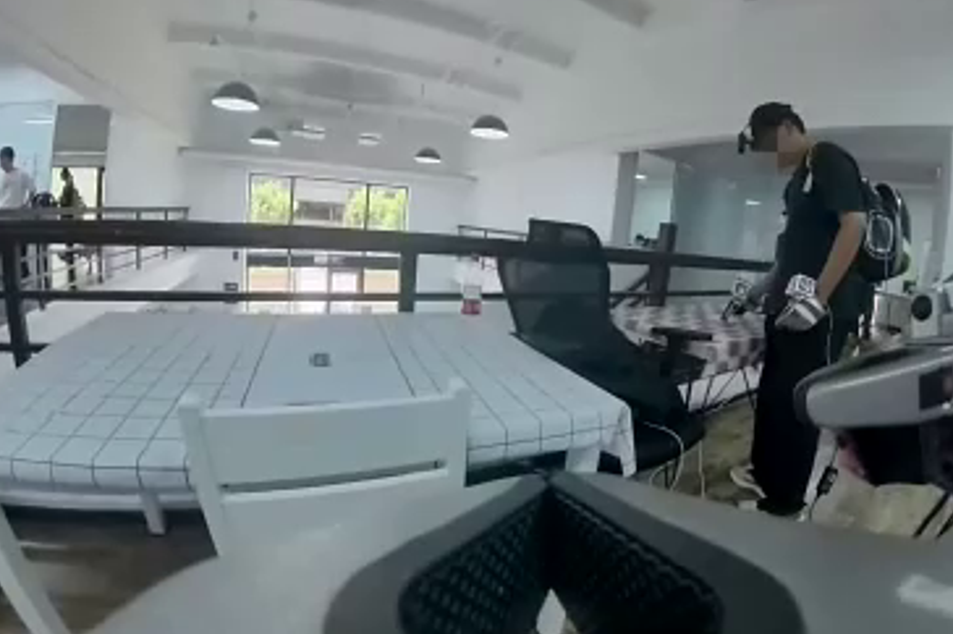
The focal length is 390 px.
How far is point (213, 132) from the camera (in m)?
4.739
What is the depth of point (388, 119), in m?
5.871
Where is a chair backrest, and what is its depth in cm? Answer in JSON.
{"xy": [299, 462], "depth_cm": 44.4}
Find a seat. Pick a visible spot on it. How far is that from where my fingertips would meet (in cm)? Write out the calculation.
Where the fingertips would meet: pixel (560, 471), depth ≈ 11.0 cm
Seat: pixel (561, 299), depth ≈ 153.9 cm
Ahead = object depth − fingertip depth = 153.9 − 11.0 = 142.9 cm
Right of the fingertips ≈ 10.2 cm
Down from the fingertips ≈ -1.4 cm
Straight-line distance = √(ahead² + right² + down²) = √(142.9² + 10.2² + (-1.4)²) = 143.3 cm
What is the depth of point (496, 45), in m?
4.543
